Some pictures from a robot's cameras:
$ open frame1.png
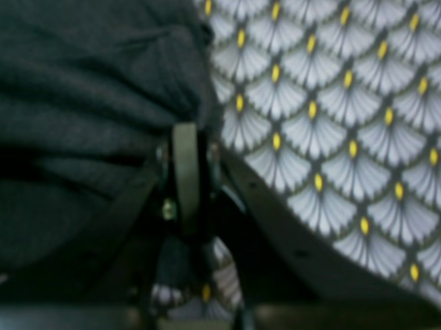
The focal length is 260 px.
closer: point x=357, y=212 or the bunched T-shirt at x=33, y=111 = The bunched T-shirt at x=33, y=111.
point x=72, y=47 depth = 12.3 centimetres.
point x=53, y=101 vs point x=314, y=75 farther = Point x=314, y=75.
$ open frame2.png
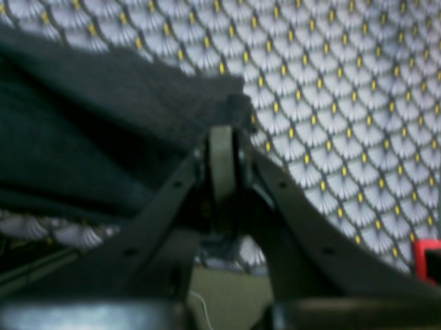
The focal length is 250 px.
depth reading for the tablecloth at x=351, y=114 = 24.3 centimetres.
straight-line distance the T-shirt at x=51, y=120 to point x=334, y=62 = 25.5 centimetres.
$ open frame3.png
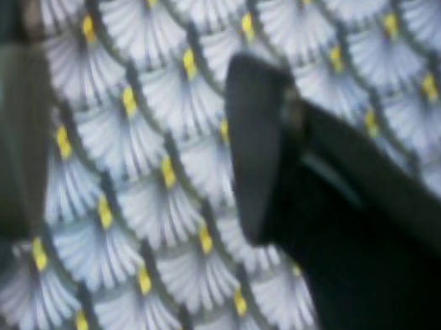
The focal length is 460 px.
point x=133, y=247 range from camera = 17.1 centimetres.
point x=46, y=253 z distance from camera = 16.0 centimetres.
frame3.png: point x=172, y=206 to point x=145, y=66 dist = 5.3 centimetres.
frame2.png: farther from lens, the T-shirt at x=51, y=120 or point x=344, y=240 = The T-shirt at x=51, y=120.
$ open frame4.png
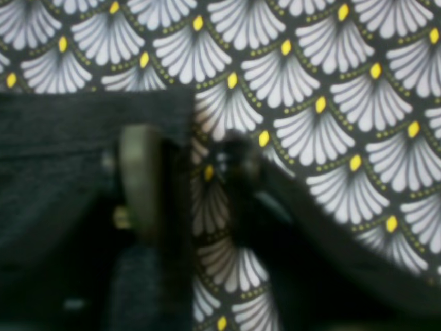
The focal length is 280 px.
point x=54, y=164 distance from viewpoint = 10.2 centimetres.
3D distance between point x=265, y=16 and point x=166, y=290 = 11.5 centimetres.
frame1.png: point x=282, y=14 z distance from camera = 15.5 centimetres.
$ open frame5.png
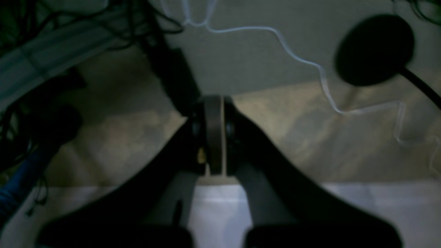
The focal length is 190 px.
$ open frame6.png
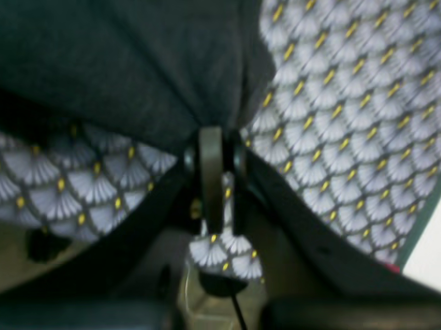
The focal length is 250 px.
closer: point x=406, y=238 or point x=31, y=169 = Point x=31, y=169.
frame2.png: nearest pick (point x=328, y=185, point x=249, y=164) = Point x=249, y=164.
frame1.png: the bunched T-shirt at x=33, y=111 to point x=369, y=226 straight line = 17.0 centimetres.
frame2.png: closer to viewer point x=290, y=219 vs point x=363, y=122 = Point x=290, y=219.
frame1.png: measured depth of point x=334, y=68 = 15.0 centimetres.
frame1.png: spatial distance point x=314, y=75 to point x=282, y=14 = 4.2 centimetres.
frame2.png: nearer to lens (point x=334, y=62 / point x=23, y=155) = Point x=23, y=155.
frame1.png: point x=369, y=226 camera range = 13.6 centimetres.
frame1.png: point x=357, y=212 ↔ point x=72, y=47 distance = 16.3 centimetres.
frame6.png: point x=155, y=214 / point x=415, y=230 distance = 27.1 centimetres.
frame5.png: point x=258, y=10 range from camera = 22.2 centimetres.
